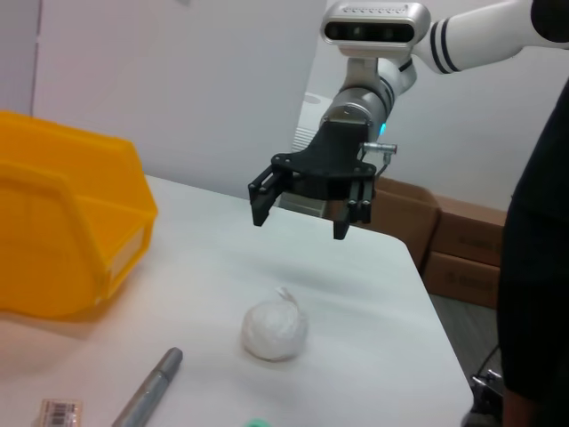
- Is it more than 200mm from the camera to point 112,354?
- Yes.
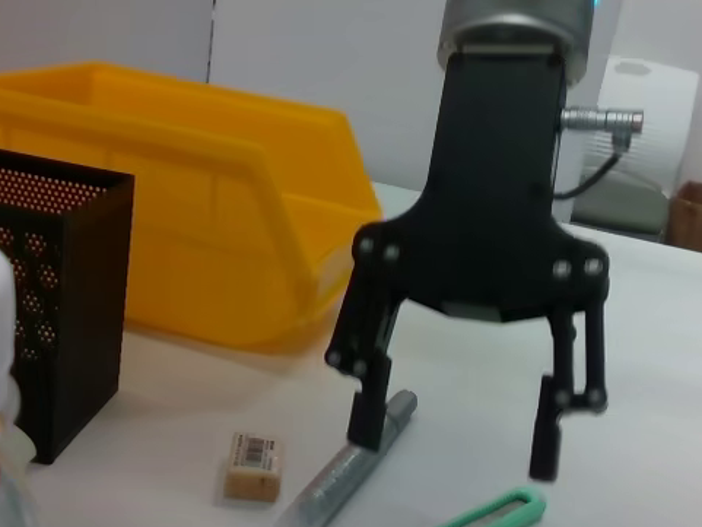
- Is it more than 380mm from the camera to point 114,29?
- Yes.
